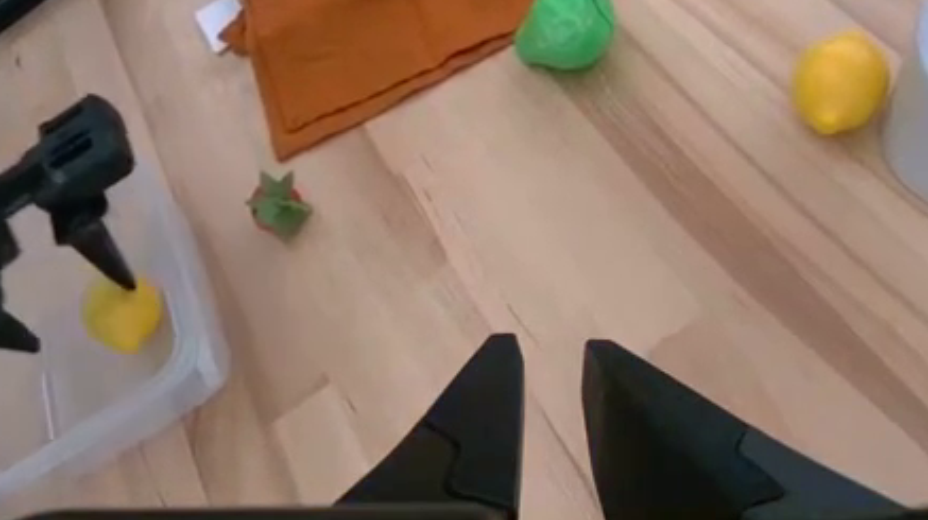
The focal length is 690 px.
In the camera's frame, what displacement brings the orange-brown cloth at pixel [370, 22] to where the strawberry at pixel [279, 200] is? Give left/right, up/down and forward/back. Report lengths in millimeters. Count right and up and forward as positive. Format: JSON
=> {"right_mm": -45, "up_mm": -129, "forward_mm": -67}
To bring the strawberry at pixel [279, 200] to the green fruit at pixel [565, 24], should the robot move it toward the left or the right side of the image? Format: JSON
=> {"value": "right"}
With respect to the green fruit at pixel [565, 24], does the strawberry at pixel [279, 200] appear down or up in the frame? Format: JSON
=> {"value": "down"}
